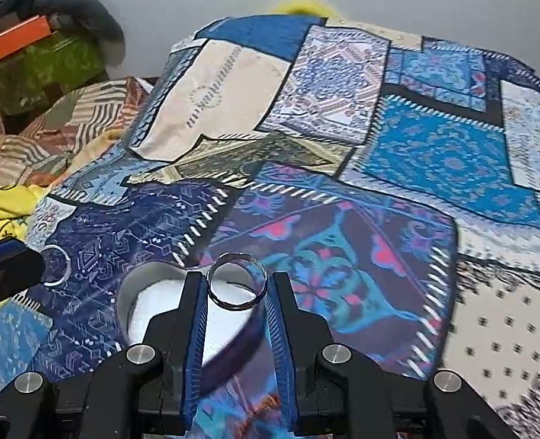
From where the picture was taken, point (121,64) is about sixty-three inches away.
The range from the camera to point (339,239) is eleven inches.
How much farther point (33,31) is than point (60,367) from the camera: thirty-four inches.
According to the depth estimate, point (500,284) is nine inches from the camera.
